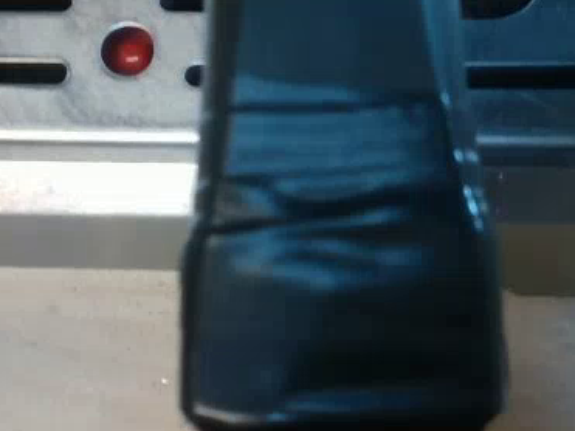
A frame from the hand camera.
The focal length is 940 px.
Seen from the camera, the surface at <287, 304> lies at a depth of 8.0 cm.
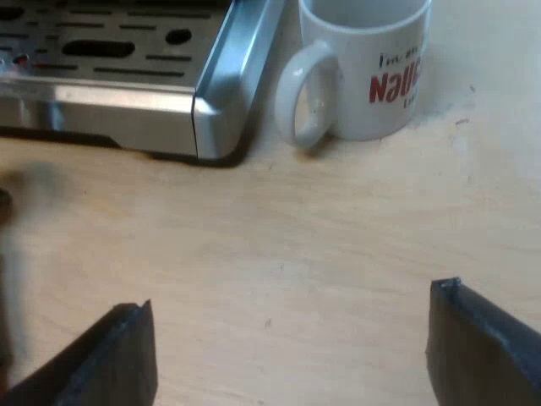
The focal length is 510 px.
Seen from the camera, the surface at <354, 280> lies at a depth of 31.2 cm.
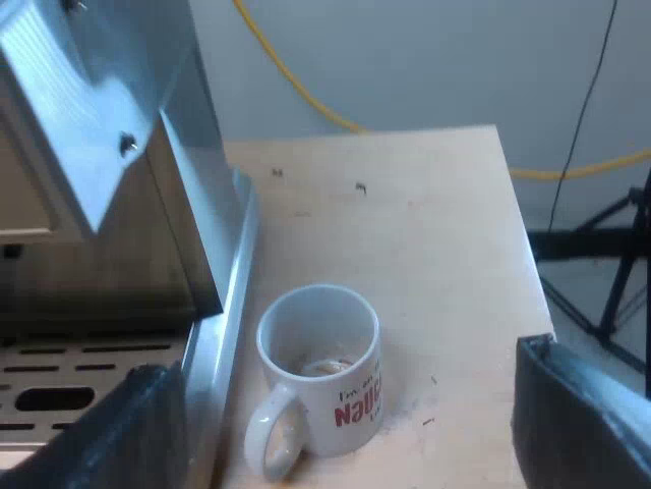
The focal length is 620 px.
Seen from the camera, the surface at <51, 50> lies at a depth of 26.7 cm.
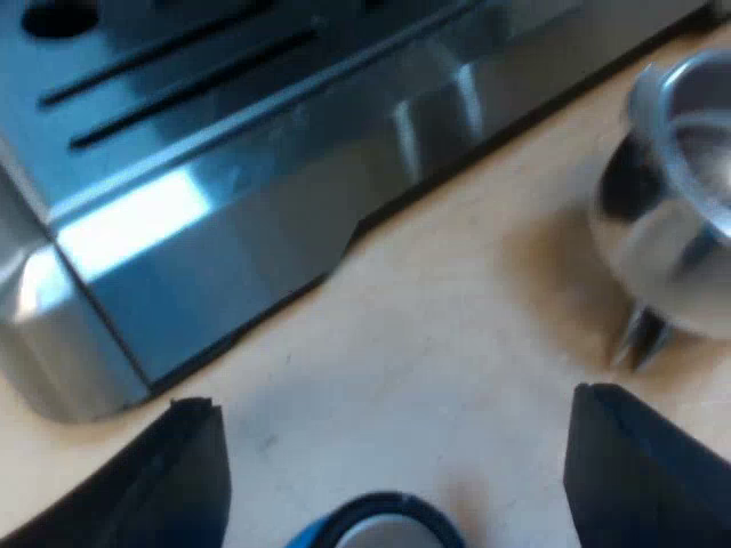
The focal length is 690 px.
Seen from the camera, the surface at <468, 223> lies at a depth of 21.7 cm.
